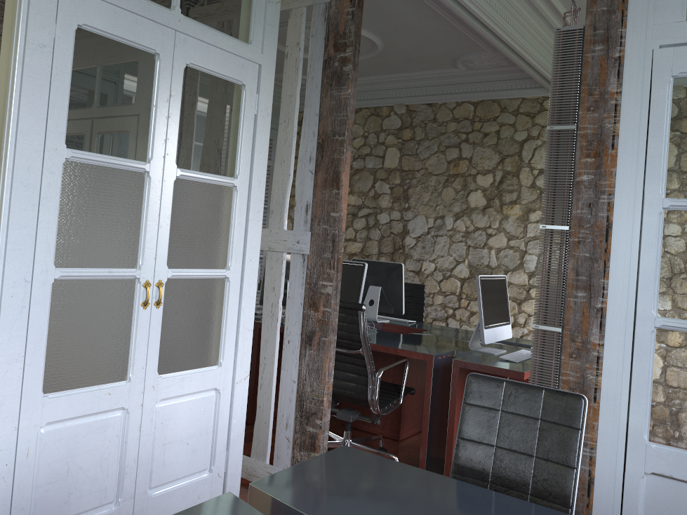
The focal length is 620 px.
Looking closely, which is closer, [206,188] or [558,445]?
[558,445]

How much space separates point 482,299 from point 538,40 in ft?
6.45

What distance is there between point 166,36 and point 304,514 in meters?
1.90

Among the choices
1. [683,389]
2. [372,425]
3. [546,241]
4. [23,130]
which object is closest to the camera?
[23,130]

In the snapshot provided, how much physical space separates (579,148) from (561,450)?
1126 mm

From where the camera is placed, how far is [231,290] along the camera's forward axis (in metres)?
2.96

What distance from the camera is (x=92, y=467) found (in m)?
2.44

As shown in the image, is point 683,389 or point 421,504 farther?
point 683,389

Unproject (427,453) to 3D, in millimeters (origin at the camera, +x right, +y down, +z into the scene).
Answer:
(491, 1149, 3713)

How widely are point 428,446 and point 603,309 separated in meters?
1.72

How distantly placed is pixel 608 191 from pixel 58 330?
2.10 meters

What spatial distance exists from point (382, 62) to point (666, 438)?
417cm

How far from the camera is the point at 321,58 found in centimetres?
325

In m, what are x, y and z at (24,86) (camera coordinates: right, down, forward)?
(-1.06, -0.57, 2.05)

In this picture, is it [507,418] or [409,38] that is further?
[409,38]

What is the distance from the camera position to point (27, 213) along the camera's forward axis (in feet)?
6.90

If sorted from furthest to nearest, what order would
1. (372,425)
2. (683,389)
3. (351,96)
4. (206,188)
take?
(372,425) → (351,96) → (206,188) → (683,389)

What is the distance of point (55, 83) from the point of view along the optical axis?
2147mm

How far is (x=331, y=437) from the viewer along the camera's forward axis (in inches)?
156

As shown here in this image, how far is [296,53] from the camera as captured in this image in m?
3.34

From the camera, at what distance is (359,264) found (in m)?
4.44

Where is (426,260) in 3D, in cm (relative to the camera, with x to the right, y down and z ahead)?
(81, 3, 606)

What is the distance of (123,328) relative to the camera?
249 centimetres
